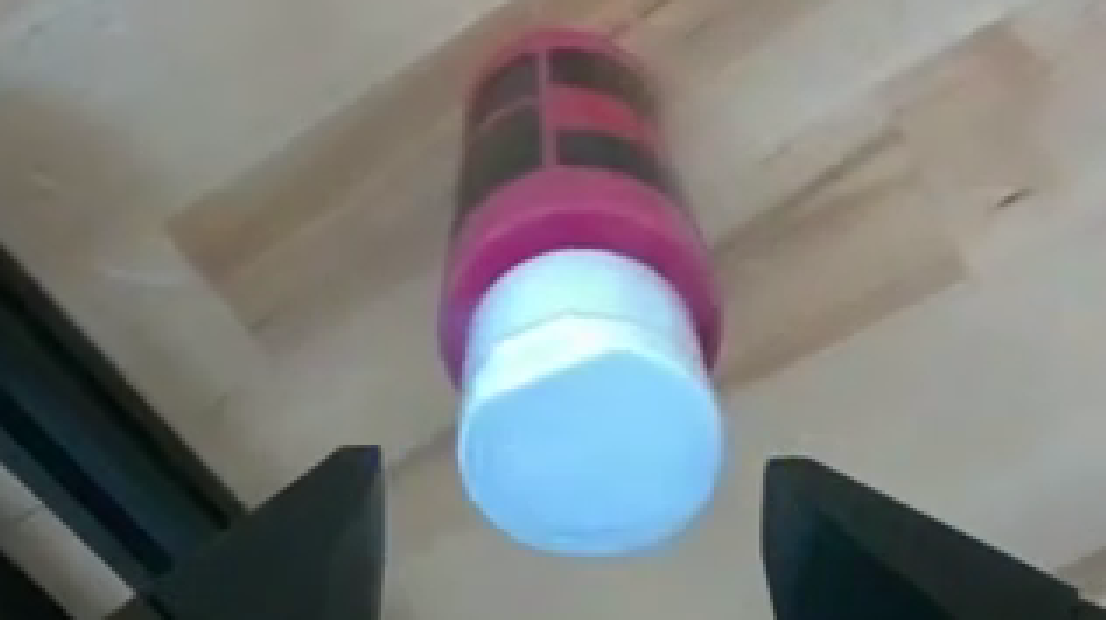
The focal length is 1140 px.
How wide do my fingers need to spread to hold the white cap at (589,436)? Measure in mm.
25 mm

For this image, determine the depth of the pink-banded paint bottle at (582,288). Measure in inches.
4.6 in

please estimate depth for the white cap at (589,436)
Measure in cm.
11.3 cm

